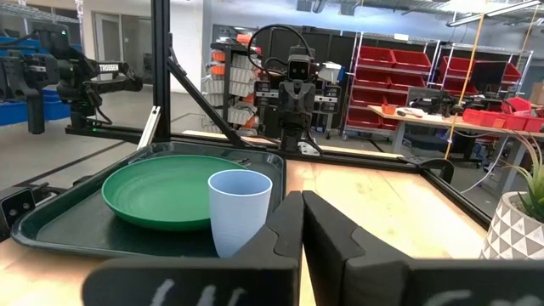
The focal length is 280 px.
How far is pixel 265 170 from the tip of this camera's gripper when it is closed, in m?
0.536

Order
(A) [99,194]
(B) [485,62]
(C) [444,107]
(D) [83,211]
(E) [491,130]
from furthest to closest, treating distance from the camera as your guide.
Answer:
(B) [485,62], (C) [444,107], (E) [491,130], (A) [99,194], (D) [83,211]

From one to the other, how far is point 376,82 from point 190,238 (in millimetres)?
3959

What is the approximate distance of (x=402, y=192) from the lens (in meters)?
0.611

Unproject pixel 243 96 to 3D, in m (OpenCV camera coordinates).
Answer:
(-0.288, -0.563, 2.710)

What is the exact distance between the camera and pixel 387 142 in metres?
3.935

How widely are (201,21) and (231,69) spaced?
2.621 m

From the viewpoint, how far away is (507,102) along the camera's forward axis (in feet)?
7.430

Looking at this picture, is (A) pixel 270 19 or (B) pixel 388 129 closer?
(B) pixel 388 129

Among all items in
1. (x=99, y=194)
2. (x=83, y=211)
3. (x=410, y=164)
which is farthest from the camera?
(x=410, y=164)

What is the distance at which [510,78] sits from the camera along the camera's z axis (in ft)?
11.952

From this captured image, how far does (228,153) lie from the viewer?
28.35 inches

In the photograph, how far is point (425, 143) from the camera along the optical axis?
2.979 m

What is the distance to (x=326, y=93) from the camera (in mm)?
599

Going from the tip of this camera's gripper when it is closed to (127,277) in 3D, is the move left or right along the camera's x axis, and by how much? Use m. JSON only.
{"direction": "left", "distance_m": 0.029}

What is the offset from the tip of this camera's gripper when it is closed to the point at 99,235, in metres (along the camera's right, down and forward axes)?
(-0.245, 0.092, 0.260)

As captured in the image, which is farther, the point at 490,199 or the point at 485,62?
the point at 485,62

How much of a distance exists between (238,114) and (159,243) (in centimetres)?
247.3

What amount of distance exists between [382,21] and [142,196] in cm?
507.6

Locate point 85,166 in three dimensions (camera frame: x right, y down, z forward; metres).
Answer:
(-1.904, 0.127, 2.768)

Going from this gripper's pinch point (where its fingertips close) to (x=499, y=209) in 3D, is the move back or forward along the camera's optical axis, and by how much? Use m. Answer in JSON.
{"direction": "forward", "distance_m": 0.204}

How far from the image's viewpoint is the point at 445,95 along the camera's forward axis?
2441mm

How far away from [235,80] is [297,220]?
2699 millimetres

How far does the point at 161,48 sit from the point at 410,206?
672 millimetres

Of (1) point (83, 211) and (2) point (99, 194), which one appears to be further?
(2) point (99, 194)

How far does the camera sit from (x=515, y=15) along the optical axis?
13.333ft

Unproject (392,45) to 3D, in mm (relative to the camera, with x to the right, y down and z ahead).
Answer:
(1678, -1519, 3837)
